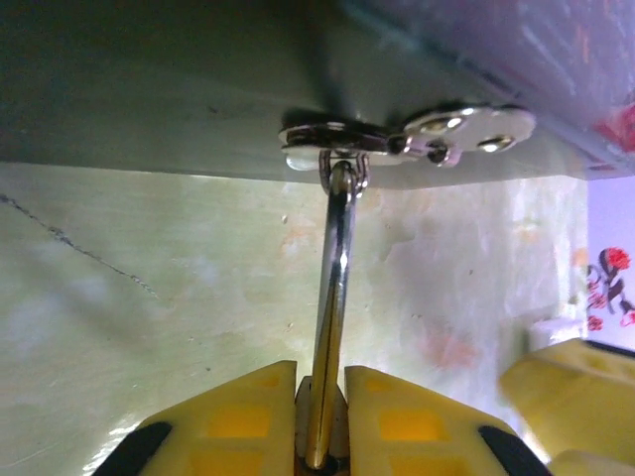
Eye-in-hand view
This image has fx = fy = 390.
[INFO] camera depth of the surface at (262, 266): 0.12 m
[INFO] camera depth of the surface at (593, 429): 0.13 m
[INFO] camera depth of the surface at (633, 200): 0.50 m
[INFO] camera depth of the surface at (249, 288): 0.12 m
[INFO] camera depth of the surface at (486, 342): 0.25 m
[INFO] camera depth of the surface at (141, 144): 0.08 m
